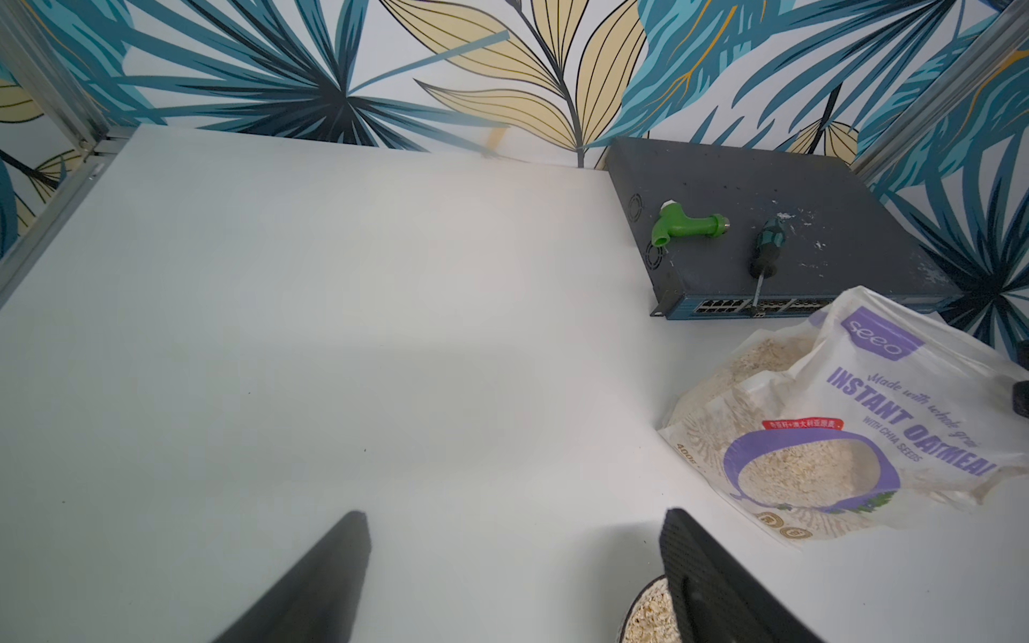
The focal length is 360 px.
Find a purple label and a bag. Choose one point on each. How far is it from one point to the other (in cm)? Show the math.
Purple label: pixel (877, 336), depth ≈ 20.6 cm
Bag: pixel (852, 418), depth ≈ 22.7 cm
Gap across the image ≈ 5.0 cm
Depth gap = 22.7 − 20.6 = 2.1 cm
Straight-line distance = √(gap across the image² + depth gap²) = √(5.0² + 2.1²) = 5.4 cm
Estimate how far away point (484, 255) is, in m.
0.443
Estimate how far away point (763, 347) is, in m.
0.261
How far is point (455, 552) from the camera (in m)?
0.280
